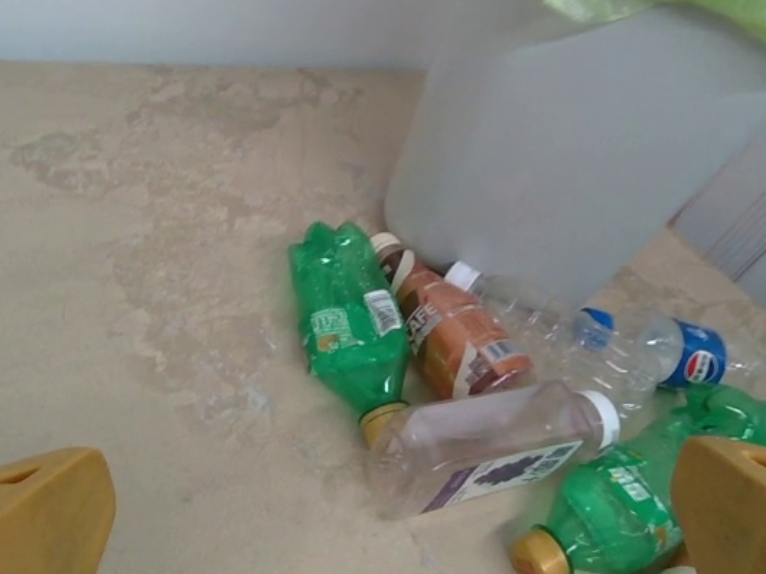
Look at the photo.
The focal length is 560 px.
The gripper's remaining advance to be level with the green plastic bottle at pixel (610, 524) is 14.5 cm.
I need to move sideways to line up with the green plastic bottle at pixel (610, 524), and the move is 12.5 cm to the right.
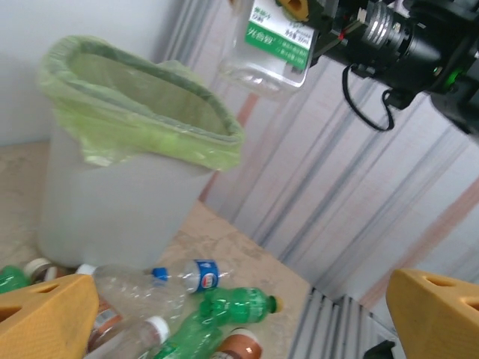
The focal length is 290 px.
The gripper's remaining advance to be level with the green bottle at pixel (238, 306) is 27.3 cm.
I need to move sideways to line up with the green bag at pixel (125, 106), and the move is 11.8 cm to the left.
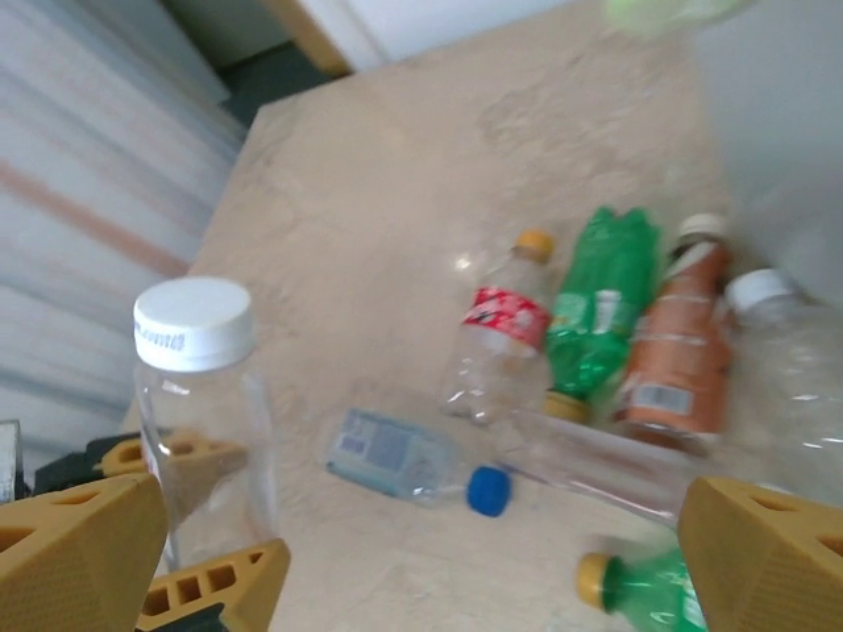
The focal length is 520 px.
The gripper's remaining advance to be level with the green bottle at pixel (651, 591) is 11.1 cm.
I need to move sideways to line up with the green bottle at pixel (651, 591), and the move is 12.2 cm to the right.
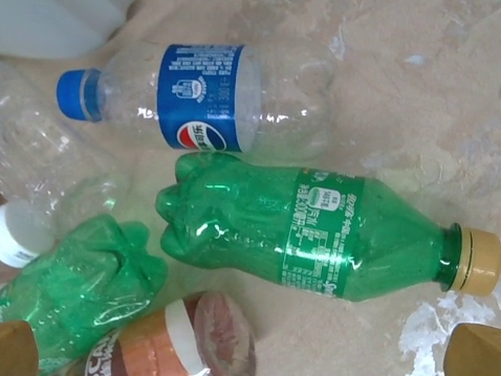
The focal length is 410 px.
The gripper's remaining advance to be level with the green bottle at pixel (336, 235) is 8.3 cm.
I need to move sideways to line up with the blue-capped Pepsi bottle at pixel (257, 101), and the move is 0.7 cm to the right.
